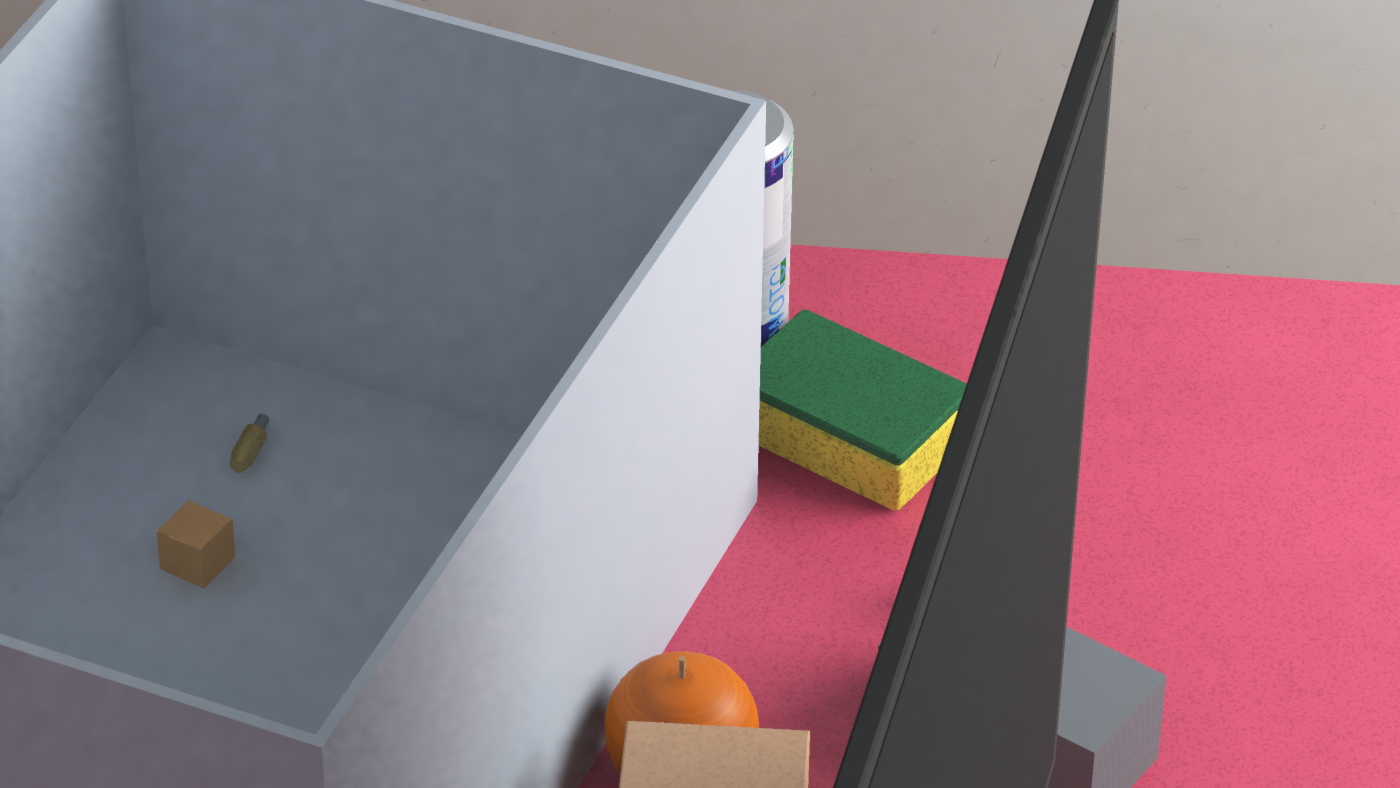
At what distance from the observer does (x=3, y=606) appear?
1.98m

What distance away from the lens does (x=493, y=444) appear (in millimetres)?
2063

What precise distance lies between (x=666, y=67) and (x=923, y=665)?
1.09 m

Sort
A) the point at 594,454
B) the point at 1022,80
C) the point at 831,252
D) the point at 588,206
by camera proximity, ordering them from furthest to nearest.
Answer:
the point at 1022,80
the point at 831,252
the point at 588,206
the point at 594,454

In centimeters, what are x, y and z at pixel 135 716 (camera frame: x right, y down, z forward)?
(-19.9, 11.4, 165.0)

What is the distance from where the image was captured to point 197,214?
6.775 ft

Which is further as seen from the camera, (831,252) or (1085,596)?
(831,252)

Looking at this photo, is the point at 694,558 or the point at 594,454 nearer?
the point at 594,454

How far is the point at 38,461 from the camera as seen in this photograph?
6.717 feet

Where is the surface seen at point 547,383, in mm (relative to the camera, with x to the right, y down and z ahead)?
(-67, -5, 2042)

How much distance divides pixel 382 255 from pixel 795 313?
210 millimetres

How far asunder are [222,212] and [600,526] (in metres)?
0.30

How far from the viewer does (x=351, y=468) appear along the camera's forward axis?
6.726ft

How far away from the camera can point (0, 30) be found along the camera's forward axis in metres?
2.46

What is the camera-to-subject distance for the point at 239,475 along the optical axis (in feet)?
6.71

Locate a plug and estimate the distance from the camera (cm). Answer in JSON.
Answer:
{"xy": [249, 444], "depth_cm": 204.6}

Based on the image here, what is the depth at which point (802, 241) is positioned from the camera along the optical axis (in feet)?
8.21

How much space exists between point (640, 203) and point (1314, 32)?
555mm
